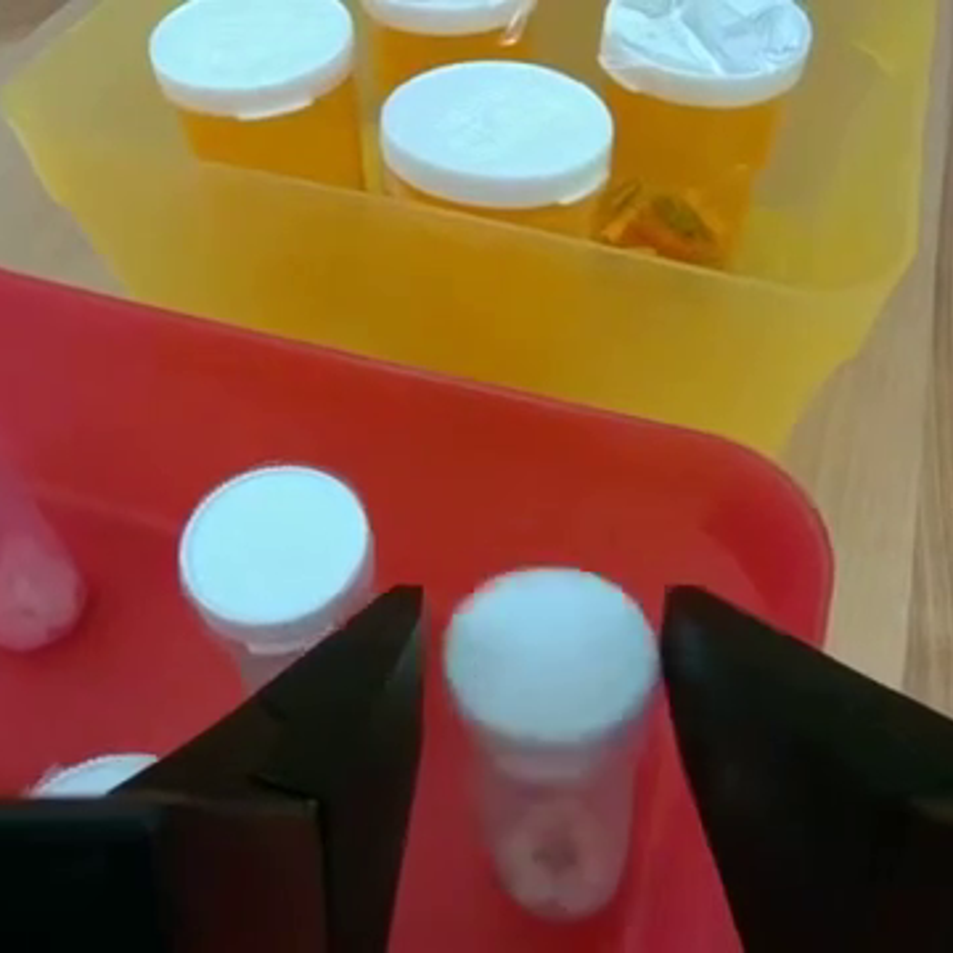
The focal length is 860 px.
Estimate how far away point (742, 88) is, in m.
0.179
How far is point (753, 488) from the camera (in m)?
0.124
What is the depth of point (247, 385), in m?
0.149
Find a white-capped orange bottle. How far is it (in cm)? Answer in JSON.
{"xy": [702, 56], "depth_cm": 18.3}
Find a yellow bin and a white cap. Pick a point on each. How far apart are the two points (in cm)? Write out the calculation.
Yellow bin: pixel (448, 292), depth ≈ 17.1 cm
White cap: pixel (496, 128), depth ≈ 16.5 cm
Gap in the image plane ≈ 3.2 cm
Depth gap = 17.1 - 16.5 = 0.6 cm
Total distance = √(gap in the image plane² + depth gap²) = √(3.2² + 0.6²) = 3.3 cm
